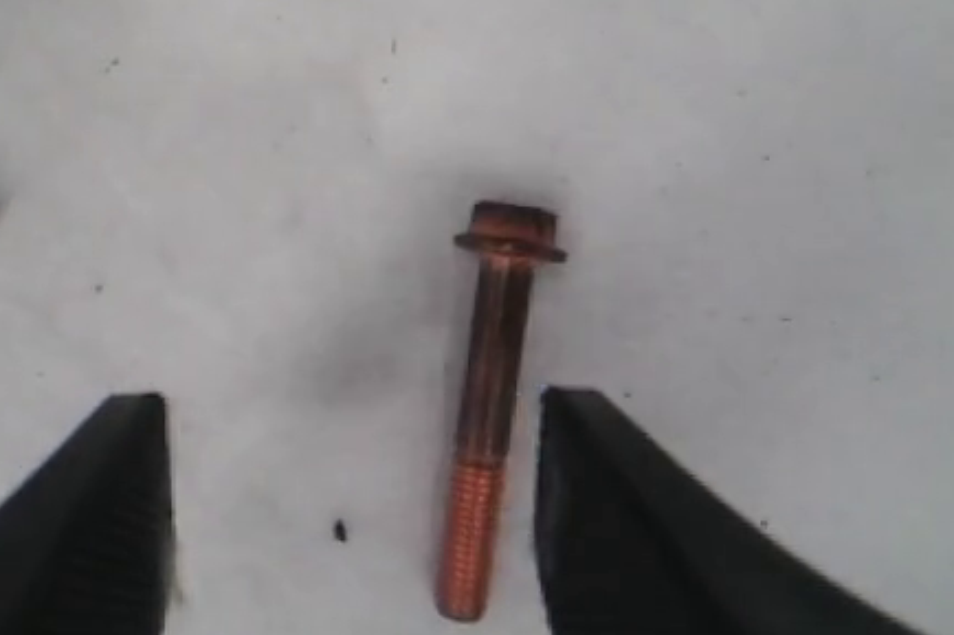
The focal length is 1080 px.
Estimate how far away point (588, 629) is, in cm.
10.0
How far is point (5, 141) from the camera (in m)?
0.198
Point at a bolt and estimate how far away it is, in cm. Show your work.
Location: (497, 398)
Opposite edges: (489, 587), (512, 205)
Size in the image = sqrt((512 - 489)^2 + (587 - 205)^2) = 383 px
Actual size: about 6.9 cm
Depth = focal length * actual size / size in the image = 1080 * 6.9 / 383 = 19.5 cm
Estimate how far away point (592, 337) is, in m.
0.205
